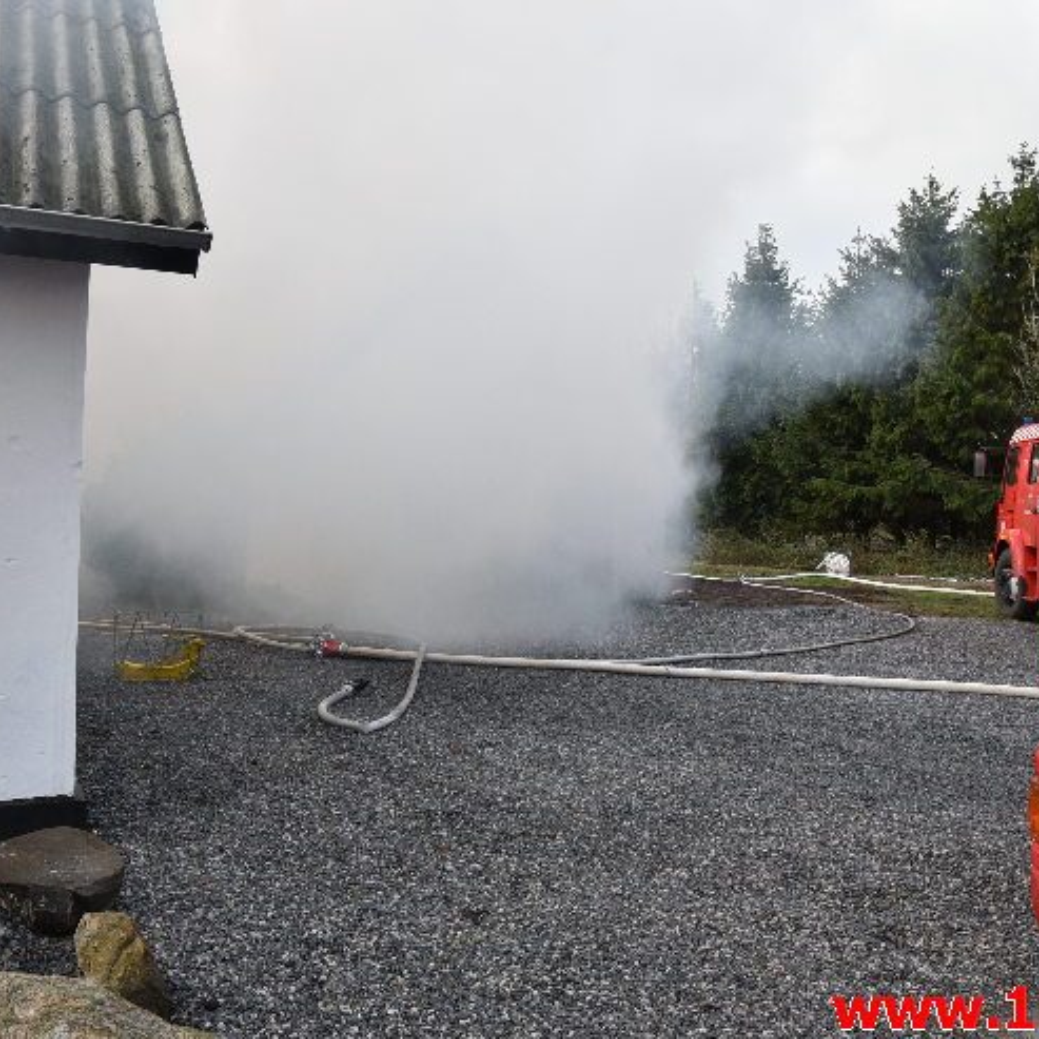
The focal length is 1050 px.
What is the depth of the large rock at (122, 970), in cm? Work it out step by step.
Opposite edges: (73, 935), (167, 985)
Real size ≈ 30.1 cm
Size in the image = sqrt((167 - 73)^2 + (985 - 935)^2) = 106 px
Depth = focal length * real size / size in the image = 1050 * 30.1 / 106 = 298.2 cm
